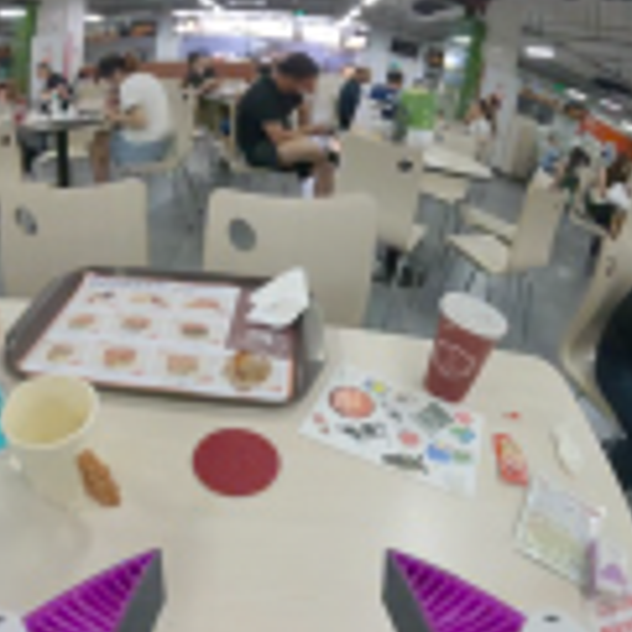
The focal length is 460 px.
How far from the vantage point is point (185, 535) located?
0.36 m

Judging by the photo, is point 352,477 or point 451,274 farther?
point 451,274

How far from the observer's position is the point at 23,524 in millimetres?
329

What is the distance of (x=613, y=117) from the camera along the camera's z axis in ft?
18.96

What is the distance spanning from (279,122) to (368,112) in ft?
1.73

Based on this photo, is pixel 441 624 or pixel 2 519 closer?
pixel 441 624

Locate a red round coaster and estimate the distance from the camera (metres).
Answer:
(237, 462), 0.447 metres

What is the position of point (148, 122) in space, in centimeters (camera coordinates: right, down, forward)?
(-96.6, -120.6, 245.3)

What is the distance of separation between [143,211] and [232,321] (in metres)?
0.37

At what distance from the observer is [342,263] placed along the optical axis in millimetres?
923

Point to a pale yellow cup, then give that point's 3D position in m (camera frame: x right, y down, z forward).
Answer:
[49,420], at (-0.254, 0.092, 0.374)

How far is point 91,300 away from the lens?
25.67 inches

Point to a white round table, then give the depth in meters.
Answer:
(268,566), 0.352 meters

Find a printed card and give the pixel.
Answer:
(389,425)

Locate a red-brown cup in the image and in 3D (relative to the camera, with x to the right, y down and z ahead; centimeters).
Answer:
[467,342], at (18.2, 2.7, 52.8)

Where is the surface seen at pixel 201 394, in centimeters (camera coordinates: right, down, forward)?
(-13.1, 8.8, 50.4)

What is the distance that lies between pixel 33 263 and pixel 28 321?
0.36 metres

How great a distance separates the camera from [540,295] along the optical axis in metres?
3.05

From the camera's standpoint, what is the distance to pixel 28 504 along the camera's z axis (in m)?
0.35

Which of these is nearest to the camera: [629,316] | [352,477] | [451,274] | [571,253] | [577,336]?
[352,477]

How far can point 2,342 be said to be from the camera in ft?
1.73

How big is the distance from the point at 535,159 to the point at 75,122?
6.08 metres
